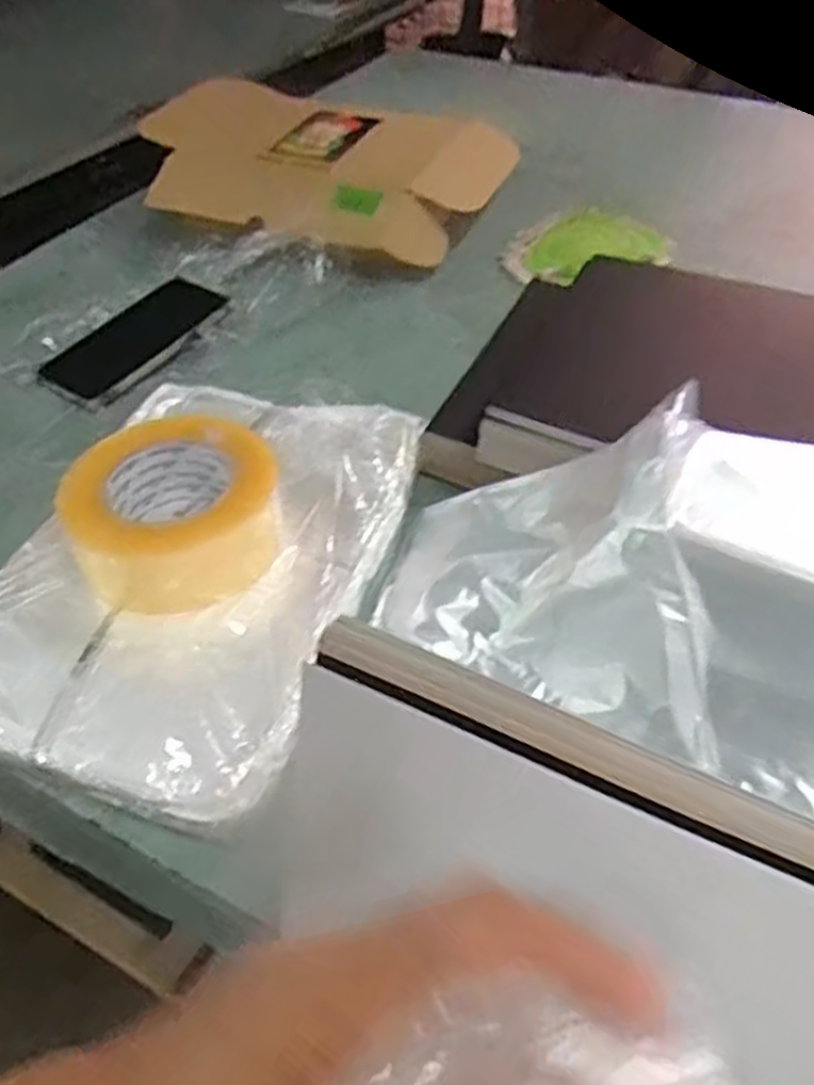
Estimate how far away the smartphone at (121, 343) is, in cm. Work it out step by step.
Edge pixels: (60, 392), (212, 290)
Real span parallel to the image plane ≈ 16.0 cm
Span in the image = √((212 - 60)² + (392 - 290)²) = 183 px
Focal length ≈ 830 px
Depth = focal length · real span / span in the image = 830 · 16.0 / 183 = 72.6 cm
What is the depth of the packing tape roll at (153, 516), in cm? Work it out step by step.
Edge pixels: (55, 514), (279, 514)
Real span parallel to the image plane ≈ 14.1 cm
Span in the image = 279 - 55 = 224 px
Depth = focal length · real span / span in the image = 830 · 14.1 / 224 = 52.2 cm
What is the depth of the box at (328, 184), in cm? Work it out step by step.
Edge pixels: (138, 124), (500, 187)
Real span parallel to the image plane ≈ 38.1 cm
Span in the image = √((500 - 138)² + (187 - 124)²) = 367 px
Depth = focal length · real span / span in the image = 830 · 38.1 / 367 = 86.2 cm
